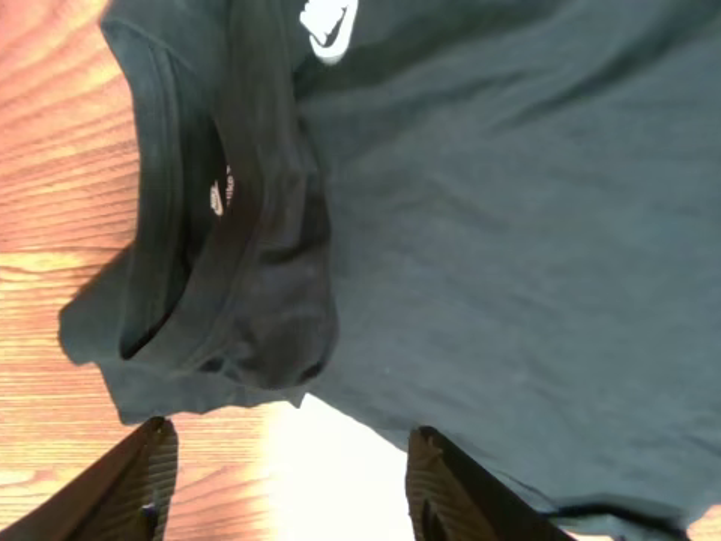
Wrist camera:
Prompt: Cropping away the half of the image without the part of the T-shirt @ <538, 132>, which half would be kept, right or left?
[A] left
[B] right
Response: B

Prompt: For someone behind the camera facing the same way, is the T-shirt @ <538, 132> on their left-hand side?
[A] yes
[B] no
Response: B

